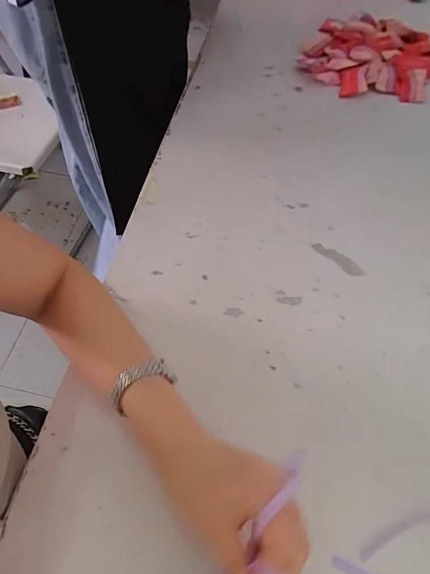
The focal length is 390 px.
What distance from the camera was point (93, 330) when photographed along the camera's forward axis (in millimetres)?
333

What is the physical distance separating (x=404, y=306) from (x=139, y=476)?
1.090 feet

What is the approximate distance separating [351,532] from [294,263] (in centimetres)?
28.0

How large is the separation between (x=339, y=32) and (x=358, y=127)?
7.69 inches

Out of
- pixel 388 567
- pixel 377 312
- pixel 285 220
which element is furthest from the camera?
pixel 285 220

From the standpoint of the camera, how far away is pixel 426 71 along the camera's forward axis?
704 mm

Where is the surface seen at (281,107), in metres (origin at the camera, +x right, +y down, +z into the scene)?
(0.098, -0.268, 0.670)

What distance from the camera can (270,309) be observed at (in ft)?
1.437

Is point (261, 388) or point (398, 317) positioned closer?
point (261, 388)

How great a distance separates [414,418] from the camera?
37.6 cm

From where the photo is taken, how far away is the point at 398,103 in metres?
0.690

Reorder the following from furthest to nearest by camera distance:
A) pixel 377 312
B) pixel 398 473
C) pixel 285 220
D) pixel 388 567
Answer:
pixel 285 220, pixel 377 312, pixel 398 473, pixel 388 567

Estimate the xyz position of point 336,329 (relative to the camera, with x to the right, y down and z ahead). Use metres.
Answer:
(0.126, 0.049, 0.428)

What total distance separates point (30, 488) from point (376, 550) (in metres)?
0.291

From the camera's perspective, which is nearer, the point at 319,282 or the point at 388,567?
the point at 388,567

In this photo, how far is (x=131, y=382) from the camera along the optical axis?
30.4 centimetres

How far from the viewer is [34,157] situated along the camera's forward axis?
120.3 centimetres

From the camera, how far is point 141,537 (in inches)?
11.32

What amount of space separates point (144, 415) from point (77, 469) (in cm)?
9.0

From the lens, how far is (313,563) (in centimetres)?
29.2

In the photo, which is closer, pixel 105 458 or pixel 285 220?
pixel 105 458

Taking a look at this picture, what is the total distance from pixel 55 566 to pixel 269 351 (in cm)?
27.0

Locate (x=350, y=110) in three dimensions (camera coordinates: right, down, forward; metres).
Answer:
(0.207, -0.269, 0.696)
